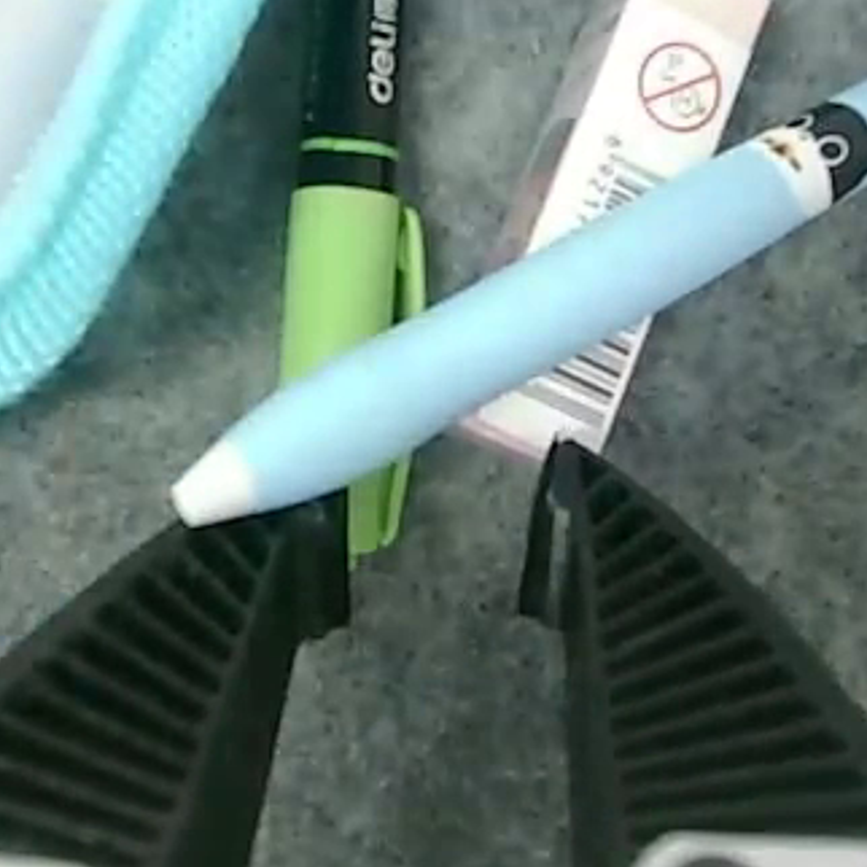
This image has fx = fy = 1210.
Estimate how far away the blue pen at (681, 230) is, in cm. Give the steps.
Actual size ~ 1.1 cm
Endpoints: (657, 187), (709, 281)
Size in the image = sqrt((709 - 657)**2 + (281 - 187)**2) = 107 px
Depth = focal length * actual size / size in the image = 1210 * 1.1 / 107 = 12.4 cm
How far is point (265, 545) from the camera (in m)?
0.11
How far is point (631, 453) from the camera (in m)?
0.14
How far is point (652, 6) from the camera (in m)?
0.13
